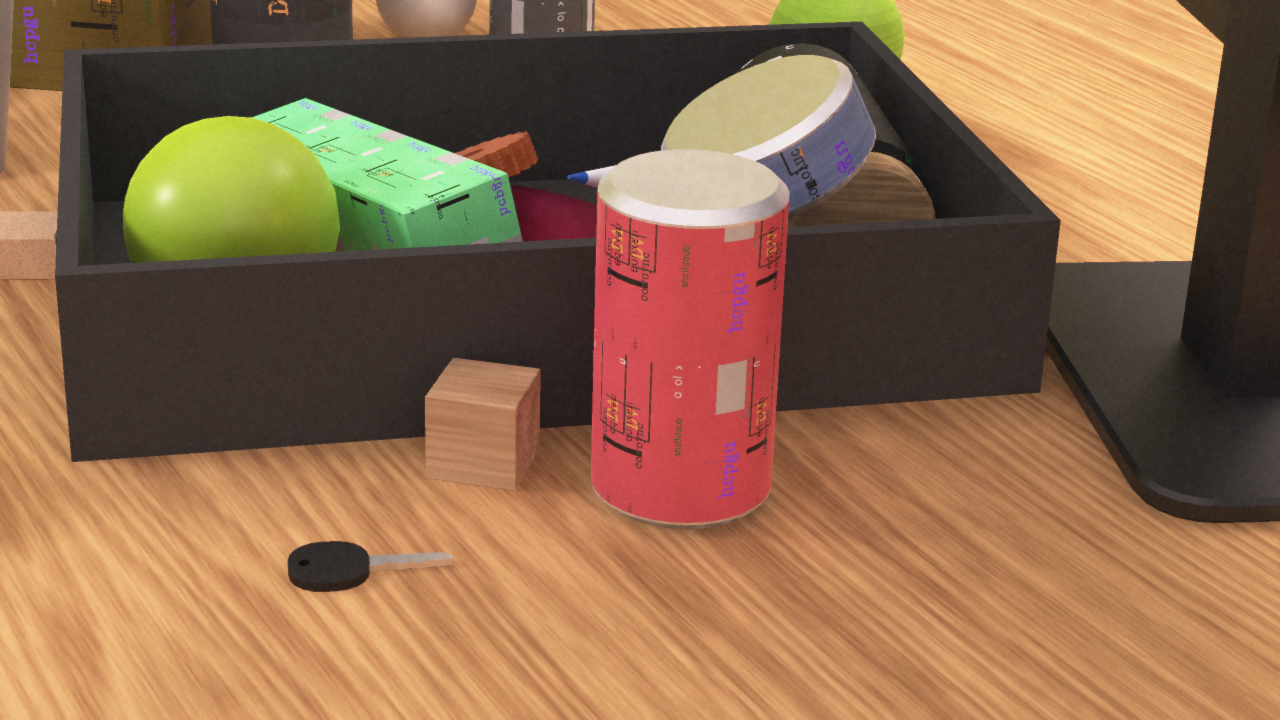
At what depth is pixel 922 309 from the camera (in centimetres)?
88.5

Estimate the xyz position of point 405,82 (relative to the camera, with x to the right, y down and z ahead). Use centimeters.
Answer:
(-11.0, -13.0, 106.5)

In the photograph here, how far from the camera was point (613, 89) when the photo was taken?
108.9 cm

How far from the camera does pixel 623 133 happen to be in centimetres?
110.0

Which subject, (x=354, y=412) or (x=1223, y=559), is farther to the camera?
(x=354, y=412)

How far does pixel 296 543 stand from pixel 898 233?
0.848 ft

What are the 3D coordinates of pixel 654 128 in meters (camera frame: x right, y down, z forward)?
(0.007, -0.113, 1.102)

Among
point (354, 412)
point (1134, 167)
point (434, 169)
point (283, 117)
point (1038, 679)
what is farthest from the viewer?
point (1134, 167)

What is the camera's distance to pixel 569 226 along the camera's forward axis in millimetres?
1020

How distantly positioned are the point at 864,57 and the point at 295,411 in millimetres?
373

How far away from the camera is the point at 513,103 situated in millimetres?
1081

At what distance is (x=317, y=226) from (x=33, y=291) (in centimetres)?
16.9

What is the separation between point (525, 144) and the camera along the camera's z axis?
1.018 meters

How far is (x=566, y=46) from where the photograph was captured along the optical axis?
3.524 feet

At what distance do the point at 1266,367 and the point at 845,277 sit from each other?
0.171 metres

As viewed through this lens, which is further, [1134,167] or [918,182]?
[1134,167]

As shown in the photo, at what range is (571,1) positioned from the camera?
1260mm
